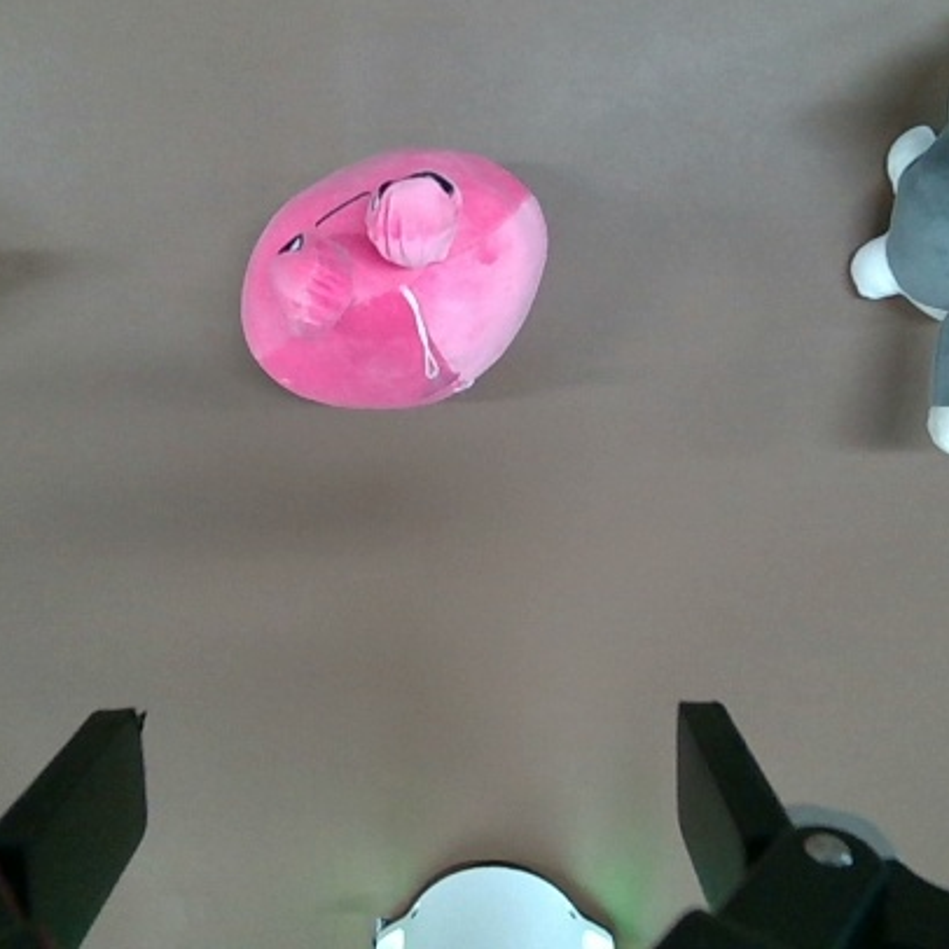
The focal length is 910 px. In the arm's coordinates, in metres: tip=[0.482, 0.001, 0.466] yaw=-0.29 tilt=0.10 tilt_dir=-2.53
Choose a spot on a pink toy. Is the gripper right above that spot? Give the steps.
Pink toy: pixel (396, 274)
Spot straight below the gripper: (485, 368)
Gap right in the picture ~ -0.043 m
Gap up in the picture ~ 0.059 m
Picture right, in the arm's axes = (cos(yaw), sin(yaw)) = (cos(-0.29), sin(-0.29)) = (0.958, -0.286)
Picture up, in the arm's axes = (-sin(yaw), cos(yaw)) = (0.286, 0.958)
Move = gap right * picture right + gap up * picture up = -0.043 * (0.958, -0.286) + 0.059 * (0.286, 0.958) = (-0.024, 0.069) m
New position = tip + move = (0.482, 0.001) + (-0.024, 0.069) = (0.458, 0.070) m
Distance to move = sqrt((-0.024)**2 + 0.069**2) = 0.073 m
Lined up (within 0.02 m)? 0.073 >= 0.02, so no
